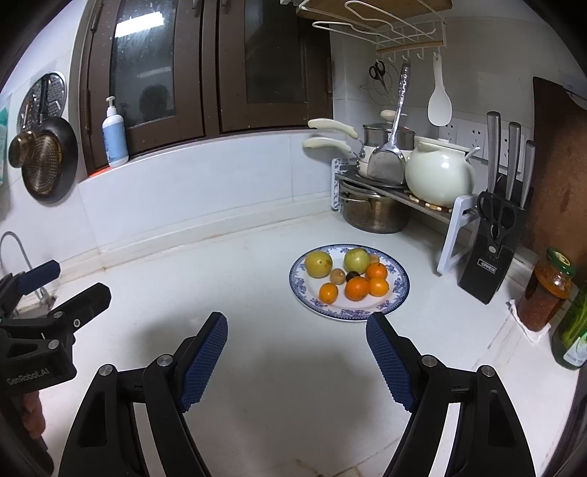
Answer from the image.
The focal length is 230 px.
Figure out the depth difference between the rack at 455,213 and the closer spot at pixel 350,406
=> 0.105 meters.
What is the depth value of the blue-patterned plate at 398,294?
=> 0.347 meters.
At what distance from the camera does the small brown fruit at 338,275 appear?
=> 0.382 meters.
What distance is the cream kettle at 438,174 from the camera at?
=> 0.333 meters.
Measure how far the cream kettle at 438,174 and the blue-patterned plate at 398,294 are from each other.
=> 0.226 meters.
